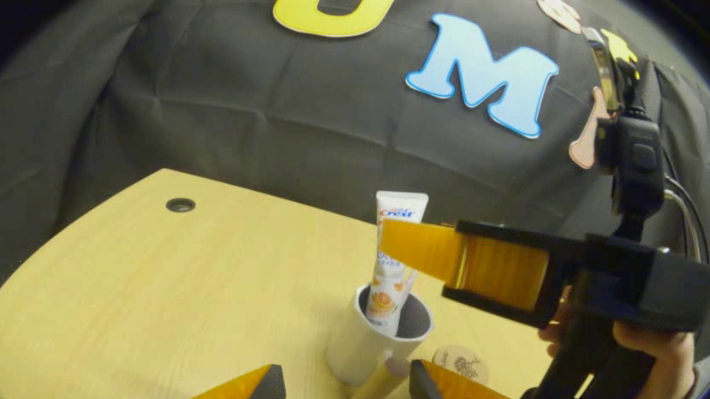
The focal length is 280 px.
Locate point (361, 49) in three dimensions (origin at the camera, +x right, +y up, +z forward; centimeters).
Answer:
(2.0, 39.6, 54.2)

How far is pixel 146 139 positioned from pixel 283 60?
443 mm

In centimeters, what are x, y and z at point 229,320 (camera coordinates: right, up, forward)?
(-14.9, -15.6, 26.7)

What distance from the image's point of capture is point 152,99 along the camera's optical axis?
54.4cm

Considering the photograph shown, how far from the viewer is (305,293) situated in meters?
0.363

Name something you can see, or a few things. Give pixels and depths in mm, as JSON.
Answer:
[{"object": "worktop", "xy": [153, 314], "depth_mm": 227}, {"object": "cup", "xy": [369, 340], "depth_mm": 206}, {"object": "coaster", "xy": [462, 364], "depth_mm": 300}]

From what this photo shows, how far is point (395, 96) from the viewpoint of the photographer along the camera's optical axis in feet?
1.924

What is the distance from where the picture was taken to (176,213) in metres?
0.445

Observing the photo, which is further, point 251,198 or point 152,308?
point 251,198

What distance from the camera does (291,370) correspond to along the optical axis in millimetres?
231

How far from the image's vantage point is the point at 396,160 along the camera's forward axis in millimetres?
647

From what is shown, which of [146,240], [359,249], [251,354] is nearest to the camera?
[251,354]

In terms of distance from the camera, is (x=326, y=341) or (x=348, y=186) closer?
(x=326, y=341)

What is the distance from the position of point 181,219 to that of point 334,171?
37.0 cm

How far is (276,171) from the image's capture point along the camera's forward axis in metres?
0.658

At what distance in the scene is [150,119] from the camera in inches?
22.34

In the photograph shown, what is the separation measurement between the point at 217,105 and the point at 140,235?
40.4 centimetres

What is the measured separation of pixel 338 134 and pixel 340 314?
0.449m
